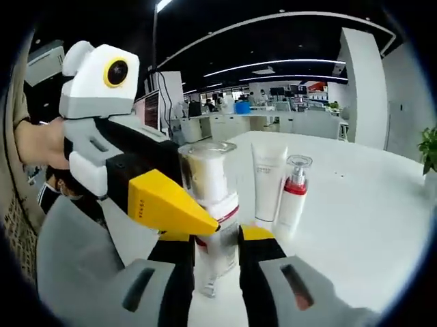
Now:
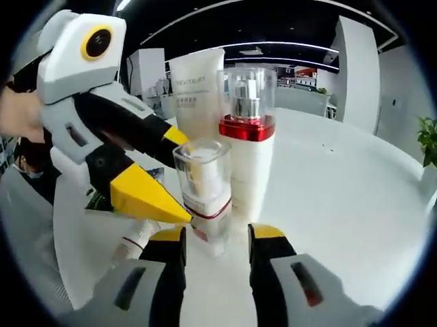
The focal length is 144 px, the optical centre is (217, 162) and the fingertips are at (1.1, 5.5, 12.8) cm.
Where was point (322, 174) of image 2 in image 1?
[333, 197]
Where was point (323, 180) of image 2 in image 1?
[334, 202]
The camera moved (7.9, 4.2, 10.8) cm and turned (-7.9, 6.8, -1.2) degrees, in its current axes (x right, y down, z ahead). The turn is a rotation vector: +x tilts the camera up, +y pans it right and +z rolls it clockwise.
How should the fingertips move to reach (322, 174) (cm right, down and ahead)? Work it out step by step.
Same point in image 1: (333, 197)
Lens distortion: too large to triangulate
Depth ≈ 23.2 cm
Right of the camera ≈ 21.1 cm
Down from the camera ≈ 2.3 cm
From the fingertips = (right, down, depth) - fingertips = (21.1, 2.3, 23.2) - (1.1, 5.5, 12.8) = (20.0, -3.2, 10.4) cm
Would closing now pinch that exact spot? no
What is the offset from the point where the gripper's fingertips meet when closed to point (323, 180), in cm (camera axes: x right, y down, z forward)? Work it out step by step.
Same point in image 1: (334, 202)
Lens distortion: too large to triangulate
Depth ≈ 21.5 cm
Right of the camera ≈ 20.1 cm
Down from the camera ≈ 3.4 cm
From the fingertips = (right, down, depth) - fingertips = (20.1, 3.4, 21.5) - (1.1, 5.5, 12.8) = (19.0, -2.1, 8.7) cm
Would closing now pinch that exact spot? no
